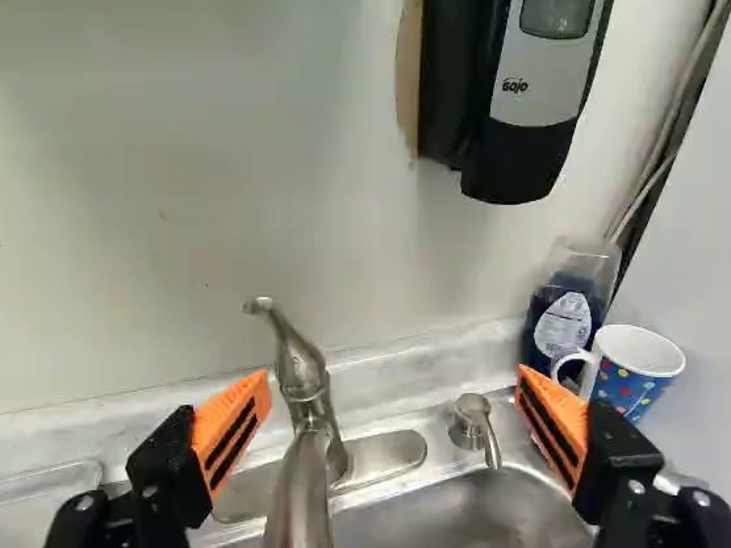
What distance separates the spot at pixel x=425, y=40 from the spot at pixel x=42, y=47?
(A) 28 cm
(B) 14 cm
(A)
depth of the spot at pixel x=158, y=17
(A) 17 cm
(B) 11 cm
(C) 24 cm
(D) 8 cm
(C)
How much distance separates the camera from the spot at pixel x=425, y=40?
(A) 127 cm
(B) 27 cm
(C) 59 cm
(B)
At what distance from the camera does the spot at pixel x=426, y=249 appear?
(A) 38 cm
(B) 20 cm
(A)
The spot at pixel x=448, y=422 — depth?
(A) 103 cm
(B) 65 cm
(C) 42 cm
(C)
